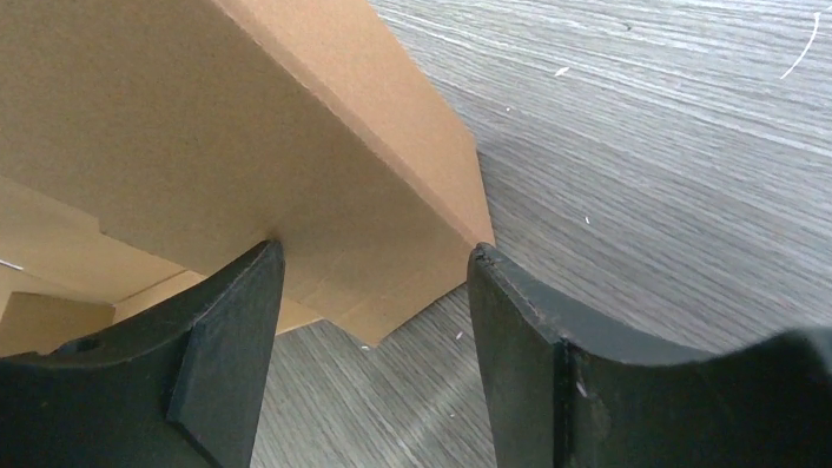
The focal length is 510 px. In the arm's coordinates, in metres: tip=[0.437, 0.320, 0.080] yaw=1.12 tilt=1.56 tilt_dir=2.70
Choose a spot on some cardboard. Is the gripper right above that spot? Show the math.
Cardboard: at (157, 67)
Where the gripper would land: (371, 253)
Gap right in the picture ≈ 0.000 m
Gap up in the picture ≈ -0.001 m
Picture right, in the arm's axes = (cos(yaw), sin(yaw)) = (cos(1.12), sin(1.12)) = (0.436, 0.900)
Picture up, in the arm's axes = (-sin(yaw), cos(yaw)) = (-0.900, 0.436)
Move = gap right * picture right + gap up * picture up = 0.000 * (0.436, 0.900) + (-0.001) * (-0.900, 0.436) = (0.001, 0.000) m
Goal = tip + move = (0.437, 0.320) + (0.001, 0.000) = (0.438, 0.320) m
Distance to move = sqrt(0.001^2 + 0.000^2) = 0.001 m
Lined up (within 0.02 m)? 0.001 < 0.02, so yes
